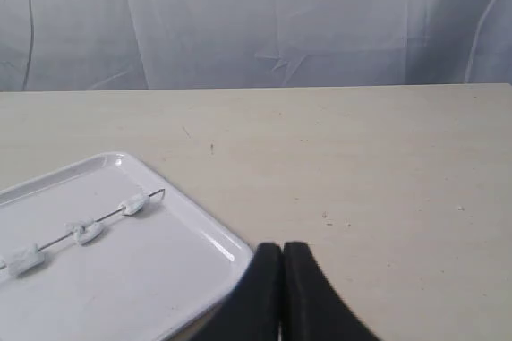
Prompt: Tell me whether the tray at pixel <104, 301> or the metal skewer at pixel <159, 191> is closer to the end effector's fingertips. Reply in plain English.
Response: Between the metal skewer at pixel <159, 191> and the tray at pixel <104, 301>, the end-of-arm tool is nearest to the tray.

